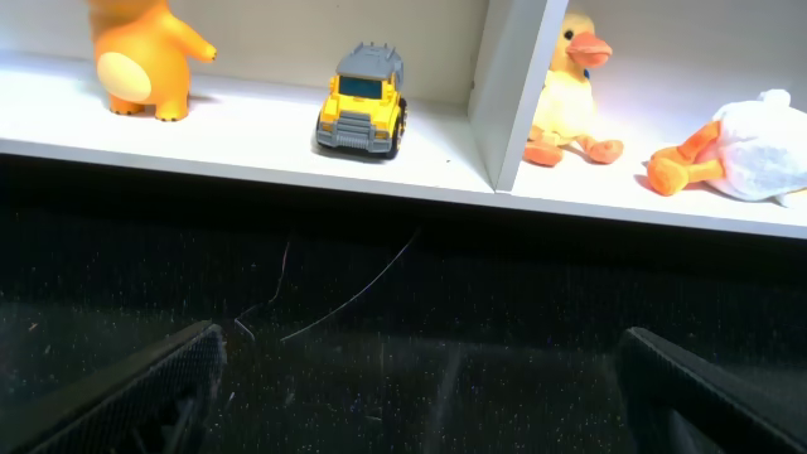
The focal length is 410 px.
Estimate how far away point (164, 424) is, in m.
0.081
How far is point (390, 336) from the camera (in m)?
0.299
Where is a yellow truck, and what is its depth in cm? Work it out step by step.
Location: (362, 114)
Opposite edges: (330, 90), (406, 105)
Size in the image = sqrt((406 - 330)**2 + (105 - 90)**2) = 77 px
Real size ~ 6.0 cm
Distance from the camera = focal length * real size / size in the image = 410 * 6.0 / 77 = 31.9 cm
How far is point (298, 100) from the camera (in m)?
0.413
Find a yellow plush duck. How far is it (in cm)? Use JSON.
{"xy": [568, 109], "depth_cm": 34.5}
